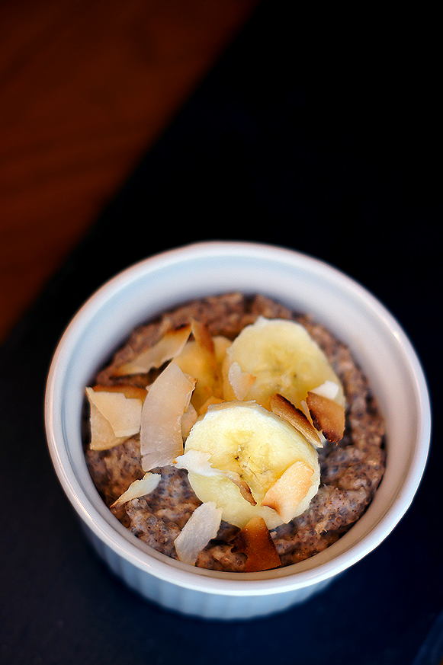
[INFO] the banana slice @ column 251, row 465 distance from viewpoint: 206 millimeters.
[INFO] the chia pudding @ column 174, row 485 camera range: 209 millimeters.
[INFO] depth at the bowl rim: 193 millimeters.
[INFO] Distance (pixel column 250, row 562, the toasted coconut flake @ column 165, row 417): 39 millimeters.
[INFO] pixel column 250, row 562 observed depth: 198 millimeters.
[INFO] camera range to the toasted coconut flake @ column 165, row 417: 208 millimeters.
